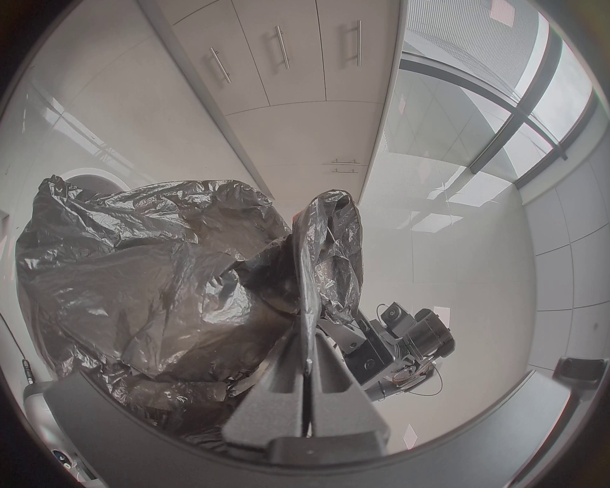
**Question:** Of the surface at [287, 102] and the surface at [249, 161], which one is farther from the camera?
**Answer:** the surface at [249, 161]

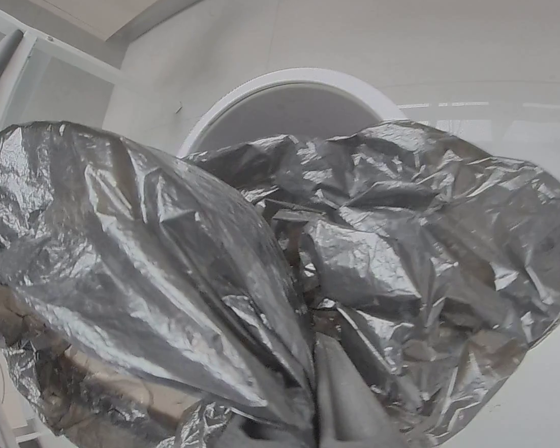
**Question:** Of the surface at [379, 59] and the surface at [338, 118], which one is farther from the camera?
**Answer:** the surface at [379, 59]

